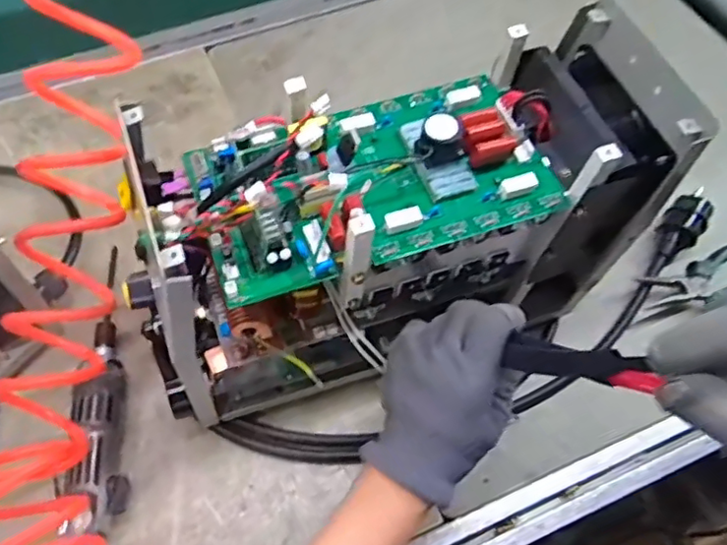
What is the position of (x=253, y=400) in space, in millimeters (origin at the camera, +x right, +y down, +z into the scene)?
(-95, 110, 494)

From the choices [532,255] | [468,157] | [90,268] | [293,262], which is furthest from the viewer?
[90,268]

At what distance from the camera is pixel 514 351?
0.361 m

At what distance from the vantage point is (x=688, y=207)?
62.3cm

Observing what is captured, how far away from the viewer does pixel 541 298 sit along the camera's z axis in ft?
1.849

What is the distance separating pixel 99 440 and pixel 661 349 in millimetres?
396

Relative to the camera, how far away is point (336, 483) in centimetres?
48.0

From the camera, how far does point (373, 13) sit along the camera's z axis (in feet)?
2.487

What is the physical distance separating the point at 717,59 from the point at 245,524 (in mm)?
760

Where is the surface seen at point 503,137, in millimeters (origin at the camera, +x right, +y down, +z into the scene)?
(93, -91, 424)

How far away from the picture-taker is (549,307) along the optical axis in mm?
562

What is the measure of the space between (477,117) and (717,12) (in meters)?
0.701

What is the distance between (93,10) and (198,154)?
619 mm

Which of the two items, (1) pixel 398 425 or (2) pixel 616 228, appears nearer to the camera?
(1) pixel 398 425

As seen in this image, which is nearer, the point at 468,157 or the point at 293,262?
the point at 293,262

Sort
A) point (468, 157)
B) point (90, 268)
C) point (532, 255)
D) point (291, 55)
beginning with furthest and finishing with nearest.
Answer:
point (291, 55) > point (90, 268) > point (532, 255) > point (468, 157)

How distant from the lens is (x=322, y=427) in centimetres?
51.4

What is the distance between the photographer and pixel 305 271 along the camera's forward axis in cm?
36.4

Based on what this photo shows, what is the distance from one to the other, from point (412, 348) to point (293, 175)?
13.8 centimetres

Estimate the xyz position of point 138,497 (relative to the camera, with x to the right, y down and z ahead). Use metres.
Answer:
(-0.186, 0.185, 0.461)

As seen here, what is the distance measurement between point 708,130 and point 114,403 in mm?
460

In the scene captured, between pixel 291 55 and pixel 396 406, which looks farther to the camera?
pixel 291 55

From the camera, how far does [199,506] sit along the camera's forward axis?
462 mm
